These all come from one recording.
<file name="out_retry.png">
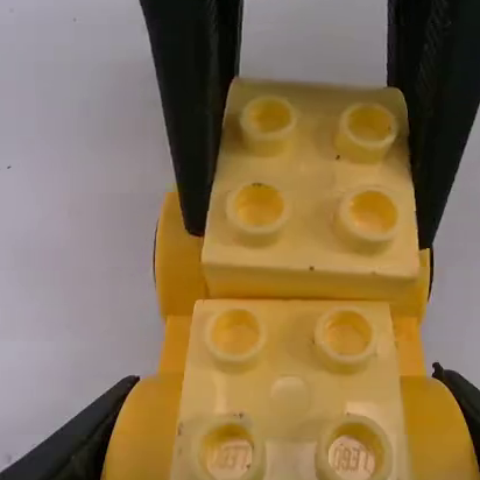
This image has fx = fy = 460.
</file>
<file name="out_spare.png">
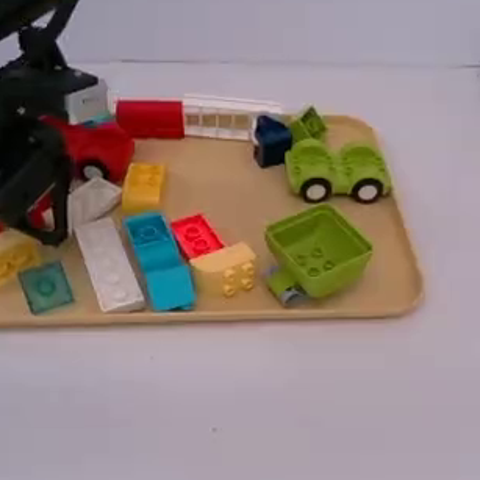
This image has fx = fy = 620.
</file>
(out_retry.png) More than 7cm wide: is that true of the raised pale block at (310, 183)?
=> No
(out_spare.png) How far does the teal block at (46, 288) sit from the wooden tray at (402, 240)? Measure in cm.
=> 29.8cm
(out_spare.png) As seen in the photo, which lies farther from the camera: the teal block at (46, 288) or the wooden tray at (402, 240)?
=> The wooden tray
